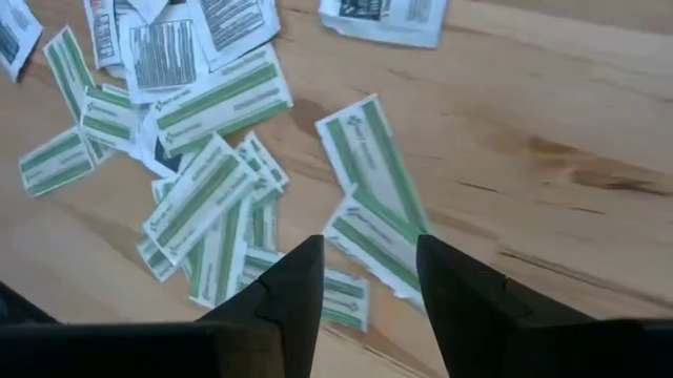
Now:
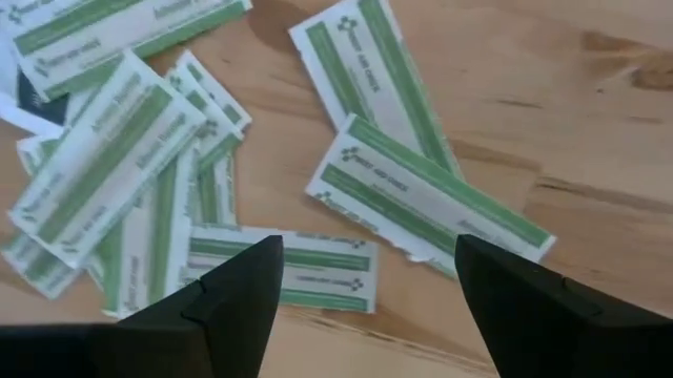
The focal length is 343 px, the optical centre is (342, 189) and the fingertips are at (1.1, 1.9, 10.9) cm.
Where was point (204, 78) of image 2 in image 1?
[260, 150]
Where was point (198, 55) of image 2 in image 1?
[257, 134]
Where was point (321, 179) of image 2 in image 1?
[332, 226]
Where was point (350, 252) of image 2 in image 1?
[350, 282]
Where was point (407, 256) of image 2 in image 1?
[392, 292]
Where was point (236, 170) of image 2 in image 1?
[277, 213]
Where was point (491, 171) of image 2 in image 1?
[459, 237]
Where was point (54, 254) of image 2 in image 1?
[164, 254]
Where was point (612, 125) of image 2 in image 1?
[558, 211]
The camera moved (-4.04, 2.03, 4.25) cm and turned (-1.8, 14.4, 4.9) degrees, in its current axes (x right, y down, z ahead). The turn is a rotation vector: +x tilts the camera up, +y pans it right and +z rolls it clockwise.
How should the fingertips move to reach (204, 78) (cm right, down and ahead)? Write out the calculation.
In image 1: (260, 150)
Lens distortion: small
With the camera's turn undone = (260, 150) rotated by (1.8, -14.4, -4.9) degrees = (156, 146)
Disparity in y = 146 - 78 = 68 px
Pixels from centre = 146 - 189 = -43 px
Depth = (focal length · move down - pixels from centre · move ahead) / disparity = (343 · 2.03 - (-43) · 4.25) / 68 = (696.29 - (-182.75)) / 68 = 879.04 / 68 = 12.9 cm
Right of the camera = (x - centre x) · depth / focal length = (204 - 342) · 12.9 / 343 = -5.2 cm
Down from the camera = (y - centre y) · depth / focal length = (78 - 189) · 12.9 / 343 = -4.2 cm
From the fingertips = (right, down, depth) - fingertips = (-5.2, -4.2, 12.9) - (1.1, 1.9, 10.9) = (-6.3, -6.1, 2.0) cm
Between the fingers? no
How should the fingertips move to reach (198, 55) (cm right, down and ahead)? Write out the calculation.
In image 1: (257, 134)
Lens distortion: small
With the camera's turn undone = (257, 134) rotated by (1.8, -14.4, -4.9) degrees = (151, 129)
Disparity in y = 129 - 55 = 74 px
Pixels from centre = 129 - 189 = -60 px
Depth = (focal length · move down - pixels from centre · move ahead) / disparity = (343 · 2.03 - (-60) · 4.25) / 74 = (696.29 - (-255)) / 74 = 951.29 / 74 = 12.9 cm
Right of the camera = (x - centre x) · depth / focal length = (198 - 342) · 12.9 / 343 = -5.4 cm
Down from the camera = (y - centre y) · depth / focal length = (55 - 189) · 12.9 / 343 = -5.0 cm
From the fingertips = (right, down, depth) - fingertips = (-5.4, -5.0, 12.9) - (1.1, 1.9, 10.9) = (-6.5, -6.9, 2.0) cm
Between the fingers? no
